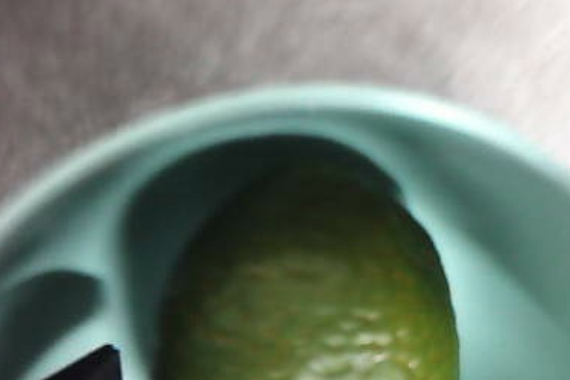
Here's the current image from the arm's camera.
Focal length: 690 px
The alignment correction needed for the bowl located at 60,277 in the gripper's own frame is 5.7 cm left and 1.1 cm up.
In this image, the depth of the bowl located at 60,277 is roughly 13.0 cm.
